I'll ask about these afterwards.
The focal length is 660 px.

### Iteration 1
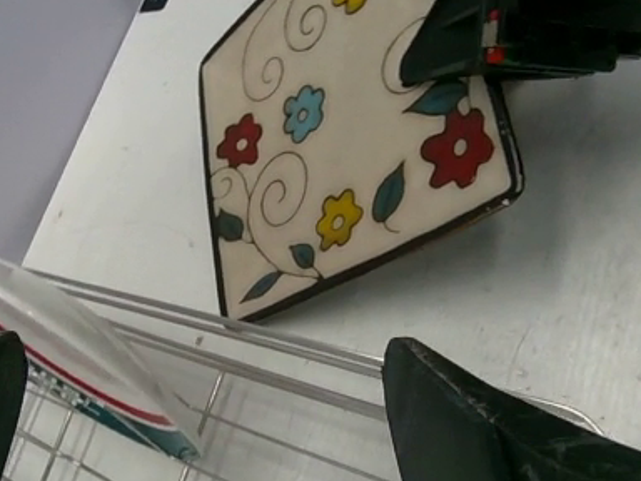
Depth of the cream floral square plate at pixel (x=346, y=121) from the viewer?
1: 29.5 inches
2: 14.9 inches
2
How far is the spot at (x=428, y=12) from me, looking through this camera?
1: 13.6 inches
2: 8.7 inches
1
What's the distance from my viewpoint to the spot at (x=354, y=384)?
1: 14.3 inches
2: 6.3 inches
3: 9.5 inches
1

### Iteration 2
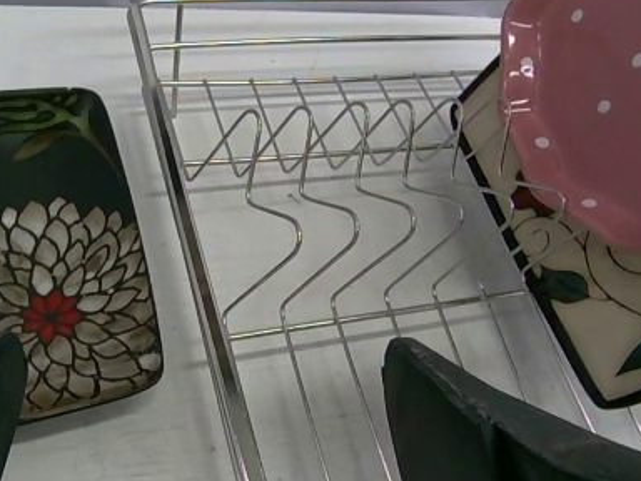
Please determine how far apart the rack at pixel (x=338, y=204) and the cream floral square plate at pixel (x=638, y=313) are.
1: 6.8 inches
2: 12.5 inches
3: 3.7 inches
1
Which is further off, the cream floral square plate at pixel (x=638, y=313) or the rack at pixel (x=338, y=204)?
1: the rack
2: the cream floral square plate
1

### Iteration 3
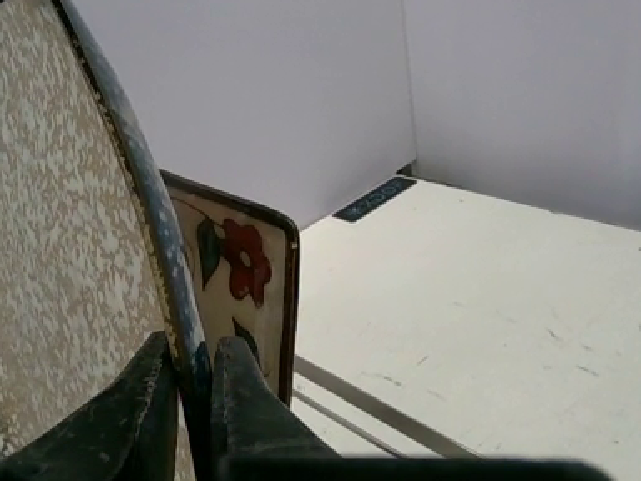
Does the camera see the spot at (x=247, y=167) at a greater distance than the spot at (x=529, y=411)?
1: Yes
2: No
1
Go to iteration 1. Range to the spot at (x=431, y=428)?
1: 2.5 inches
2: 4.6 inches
2

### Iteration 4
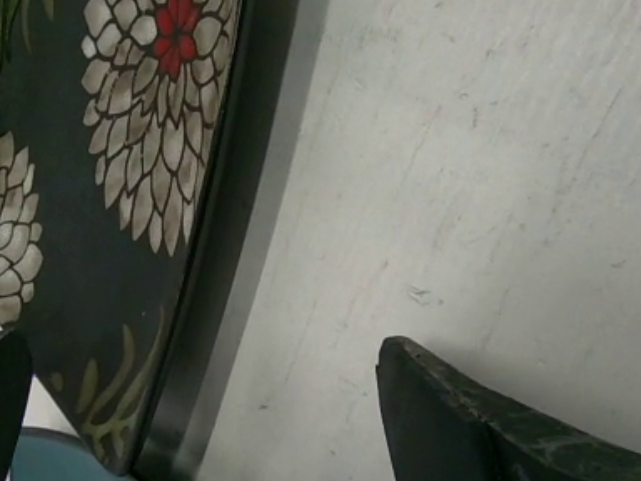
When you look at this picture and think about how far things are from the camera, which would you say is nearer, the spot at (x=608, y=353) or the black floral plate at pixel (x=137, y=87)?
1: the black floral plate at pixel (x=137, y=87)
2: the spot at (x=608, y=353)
2
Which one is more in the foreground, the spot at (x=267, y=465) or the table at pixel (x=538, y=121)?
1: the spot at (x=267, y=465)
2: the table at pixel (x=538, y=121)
2
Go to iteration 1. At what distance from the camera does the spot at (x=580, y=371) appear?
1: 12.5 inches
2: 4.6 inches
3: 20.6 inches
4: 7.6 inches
1
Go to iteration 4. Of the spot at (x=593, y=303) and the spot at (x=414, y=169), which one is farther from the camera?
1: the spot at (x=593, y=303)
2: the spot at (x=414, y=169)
2
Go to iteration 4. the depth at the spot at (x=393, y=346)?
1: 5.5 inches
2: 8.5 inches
1
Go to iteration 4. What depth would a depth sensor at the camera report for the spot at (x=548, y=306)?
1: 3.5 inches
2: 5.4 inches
2
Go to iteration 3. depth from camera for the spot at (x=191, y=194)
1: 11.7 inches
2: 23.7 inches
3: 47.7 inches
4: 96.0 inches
1
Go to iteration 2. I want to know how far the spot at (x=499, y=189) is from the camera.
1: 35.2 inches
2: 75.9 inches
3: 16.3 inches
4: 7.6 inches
3
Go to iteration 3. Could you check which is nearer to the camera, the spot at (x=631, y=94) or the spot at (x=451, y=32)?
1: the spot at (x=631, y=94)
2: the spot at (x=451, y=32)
1
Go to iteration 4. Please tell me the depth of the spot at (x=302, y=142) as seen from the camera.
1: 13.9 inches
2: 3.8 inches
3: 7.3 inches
3
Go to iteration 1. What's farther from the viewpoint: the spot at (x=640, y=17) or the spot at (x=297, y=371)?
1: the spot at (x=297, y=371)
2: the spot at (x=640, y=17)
1
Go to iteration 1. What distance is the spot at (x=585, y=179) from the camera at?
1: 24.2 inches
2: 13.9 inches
2
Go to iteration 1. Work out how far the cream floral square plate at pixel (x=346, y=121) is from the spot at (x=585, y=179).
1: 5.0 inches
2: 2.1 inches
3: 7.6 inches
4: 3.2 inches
1
